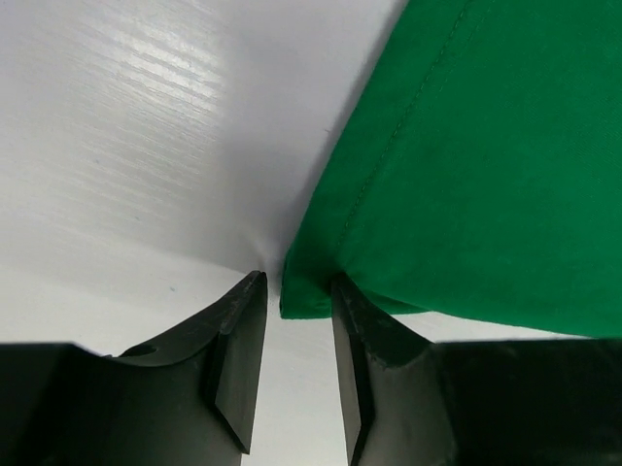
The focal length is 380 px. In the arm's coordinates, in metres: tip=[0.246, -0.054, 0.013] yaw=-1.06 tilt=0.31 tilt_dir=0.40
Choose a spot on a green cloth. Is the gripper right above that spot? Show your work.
Green cloth: pixel (467, 199)
Going straight down, the gripper lands at: (298, 279)
Error right in the picture ≈ 0.059 m
Error up in the picture ≈ 0.035 m
Picture right, in the arm's axes = (cos(yaw), sin(yaw)) = (cos(-1.06), sin(-1.06)) = (0.489, -0.872)
Picture up, in the arm's axes = (-sin(yaw), cos(yaw)) = (0.872, 0.489)
Move = error right × picture right + error up × picture up = 0.059 × (0.489, -0.872) + 0.035 × (0.872, 0.489) = (0.059, -0.034) m
Target = tip + move = (0.246, -0.054) + (0.059, -0.034) = (0.305, -0.088) m
Distance to move = √(0.059² + (-0.034)²) = 0.068 m
Lined up (within 0.02 m)? 0.068 ≥ 0.02, so no
